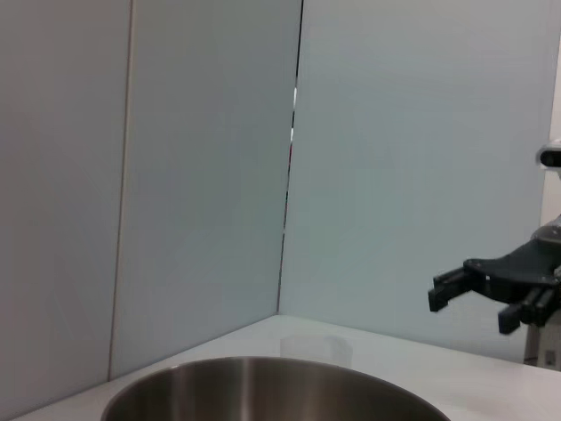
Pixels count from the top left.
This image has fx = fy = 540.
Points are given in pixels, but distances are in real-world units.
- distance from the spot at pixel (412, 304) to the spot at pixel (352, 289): 99 mm
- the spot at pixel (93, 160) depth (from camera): 546 mm
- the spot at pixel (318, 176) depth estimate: 928 mm
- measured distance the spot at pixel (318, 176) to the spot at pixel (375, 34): 248 mm
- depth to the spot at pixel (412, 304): 860 mm
